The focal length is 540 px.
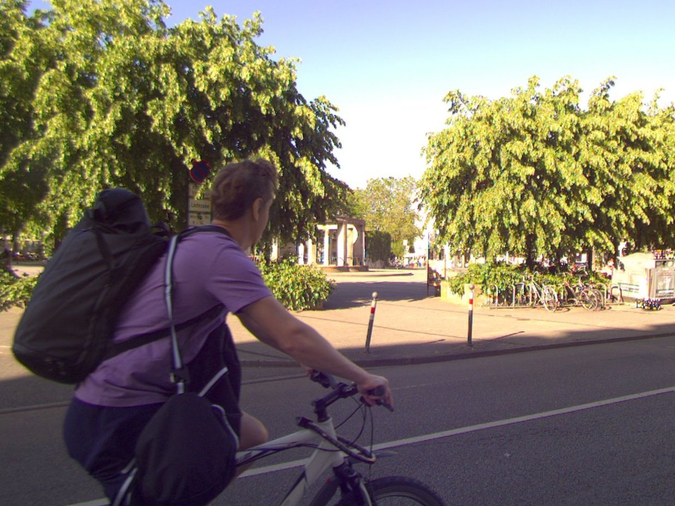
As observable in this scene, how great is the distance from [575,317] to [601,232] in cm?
471

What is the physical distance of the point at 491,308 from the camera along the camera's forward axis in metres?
14.4

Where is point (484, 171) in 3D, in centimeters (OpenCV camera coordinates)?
(448, -237, 1583)

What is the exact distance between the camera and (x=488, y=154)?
51.4ft

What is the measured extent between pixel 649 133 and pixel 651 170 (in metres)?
1.21

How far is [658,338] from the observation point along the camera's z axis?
9961 mm

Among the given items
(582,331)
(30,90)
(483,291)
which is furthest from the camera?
(483,291)

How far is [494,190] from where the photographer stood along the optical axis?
49.0 ft

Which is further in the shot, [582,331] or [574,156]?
[574,156]

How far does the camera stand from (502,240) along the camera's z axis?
1591 centimetres

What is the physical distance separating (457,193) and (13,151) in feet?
37.9

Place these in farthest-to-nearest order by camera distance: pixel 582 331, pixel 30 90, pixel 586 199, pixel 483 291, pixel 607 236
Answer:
pixel 607 236
pixel 586 199
pixel 483 291
pixel 30 90
pixel 582 331

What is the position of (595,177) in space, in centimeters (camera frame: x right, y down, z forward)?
(798, -224, 1579)

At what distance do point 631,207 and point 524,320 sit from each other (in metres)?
7.62

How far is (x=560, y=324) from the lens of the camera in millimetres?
11381

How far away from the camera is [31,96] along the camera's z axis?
11.9 m

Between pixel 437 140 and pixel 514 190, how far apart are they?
3.82m

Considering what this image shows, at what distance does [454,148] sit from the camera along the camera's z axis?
1618 centimetres

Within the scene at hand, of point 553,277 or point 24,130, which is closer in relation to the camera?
point 24,130

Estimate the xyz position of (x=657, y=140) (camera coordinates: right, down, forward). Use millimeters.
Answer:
(10683, -3621, 16832)

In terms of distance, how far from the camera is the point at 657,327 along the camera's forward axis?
37.0ft

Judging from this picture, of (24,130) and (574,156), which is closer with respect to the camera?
(24,130)

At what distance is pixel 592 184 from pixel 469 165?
4236 mm
